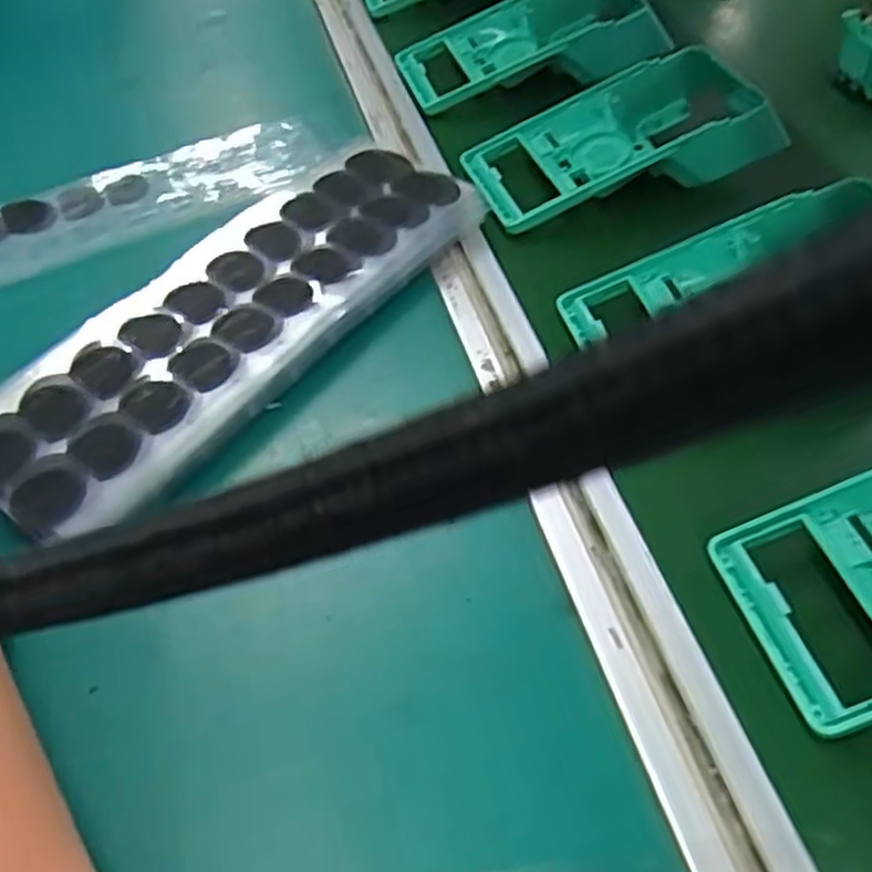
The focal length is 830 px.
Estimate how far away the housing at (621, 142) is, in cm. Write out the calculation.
Opposite edges: (488, 209), (760, 92)
Physical size ≈ 18.1 cm
Size in pixels = √((760 - 488)² + (209 - 92)²) = 296 px
Distance from the camera = focal length × physical size / size in pixels = 830 × 18.1 / 296 = 50.8 cm
